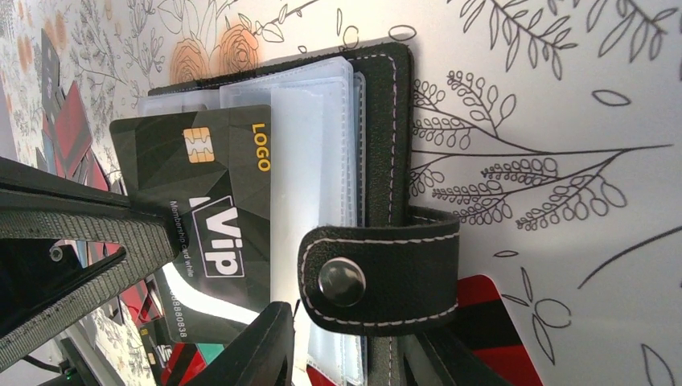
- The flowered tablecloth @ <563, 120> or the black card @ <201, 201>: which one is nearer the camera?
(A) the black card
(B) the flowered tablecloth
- B
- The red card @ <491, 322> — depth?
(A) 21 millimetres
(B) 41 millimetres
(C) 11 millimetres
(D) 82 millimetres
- D
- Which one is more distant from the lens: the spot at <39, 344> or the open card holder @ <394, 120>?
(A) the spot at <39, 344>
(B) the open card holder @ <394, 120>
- A
